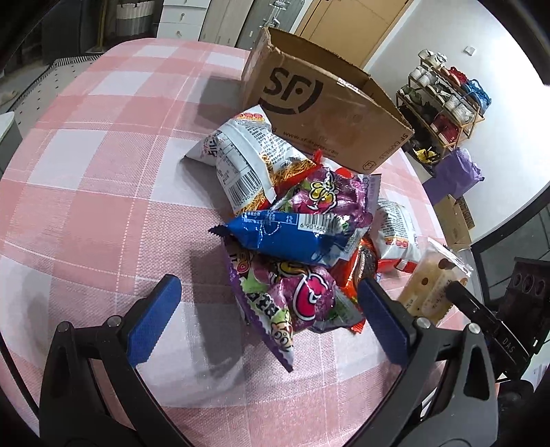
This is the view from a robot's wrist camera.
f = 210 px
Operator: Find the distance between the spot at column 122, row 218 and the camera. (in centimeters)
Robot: 15.3 cm
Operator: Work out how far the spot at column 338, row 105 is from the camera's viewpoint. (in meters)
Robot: 0.211 m
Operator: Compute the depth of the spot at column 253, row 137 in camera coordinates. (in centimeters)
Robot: 18.1 cm
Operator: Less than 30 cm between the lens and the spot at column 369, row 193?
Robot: Yes
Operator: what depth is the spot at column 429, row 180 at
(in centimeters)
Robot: 148.8 cm
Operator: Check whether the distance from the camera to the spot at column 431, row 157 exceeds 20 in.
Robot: Yes
